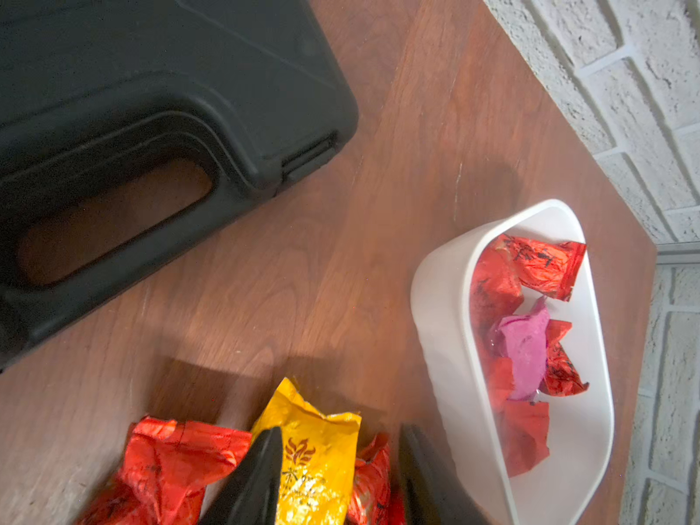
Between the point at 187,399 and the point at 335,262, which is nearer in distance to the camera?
the point at 187,399

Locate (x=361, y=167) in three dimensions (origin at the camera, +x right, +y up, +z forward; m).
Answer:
(0.008, 0.068, 0.229)

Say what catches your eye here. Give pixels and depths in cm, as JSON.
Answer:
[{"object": "black tool case", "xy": [110, 91], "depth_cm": 10.0}]

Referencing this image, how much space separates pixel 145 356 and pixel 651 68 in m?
0.534

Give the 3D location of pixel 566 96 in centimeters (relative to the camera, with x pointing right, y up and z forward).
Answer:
(27.8, 19.9, 38.9)

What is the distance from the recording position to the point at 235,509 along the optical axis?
0.060 m

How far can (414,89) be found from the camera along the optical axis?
0.261 metres

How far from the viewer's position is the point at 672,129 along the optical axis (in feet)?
1.257

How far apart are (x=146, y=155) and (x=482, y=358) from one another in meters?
0.260

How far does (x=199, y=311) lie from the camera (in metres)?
0.169

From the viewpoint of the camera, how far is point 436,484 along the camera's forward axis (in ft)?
0.218

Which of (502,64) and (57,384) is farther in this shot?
(502,64)

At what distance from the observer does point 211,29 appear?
0.383 ft

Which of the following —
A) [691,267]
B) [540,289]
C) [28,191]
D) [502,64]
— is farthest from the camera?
[691,267]

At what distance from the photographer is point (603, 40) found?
32.7cm

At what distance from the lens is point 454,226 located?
0.916 feet

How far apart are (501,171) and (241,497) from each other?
13.66 inches

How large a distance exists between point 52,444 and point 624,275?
665 millimetres
